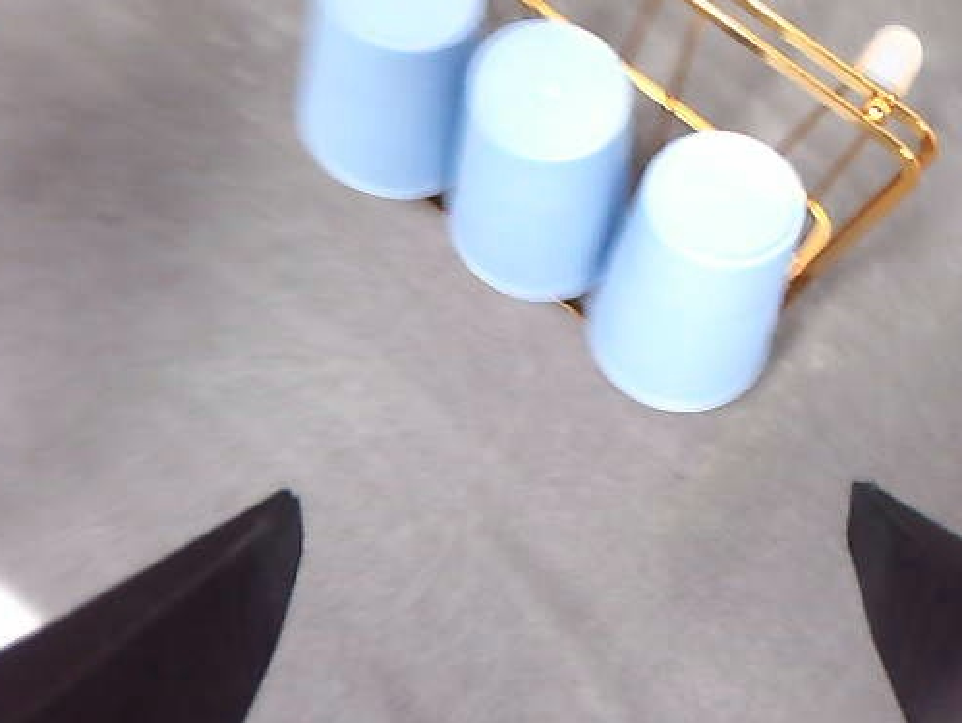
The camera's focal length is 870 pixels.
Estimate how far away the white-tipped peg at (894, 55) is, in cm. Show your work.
Real span ≈ 2.1 cm
Endpoints: (871, 41), (918, 71)
Apparent span = √((918 − 871)² + (71 − 41)²) = 56 px
Distance = focal length × real span ÷ apparent span = 870 × 2.1 ÷ 56 = 32.6 cm
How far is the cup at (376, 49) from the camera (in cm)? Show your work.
Real span ≈ 6.2 cm
Endpoints: (306, 34), (464, 69)
Apparent span = √((464 − 306)² + (69 − 34)²) = 162 px
Distance = focal length × real span ÷ apparent span = 870 × 6.2 ÷ 162 = 33.3 cm
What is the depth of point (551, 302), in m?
0.44
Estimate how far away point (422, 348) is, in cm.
42.5
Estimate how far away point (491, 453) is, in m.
0.41
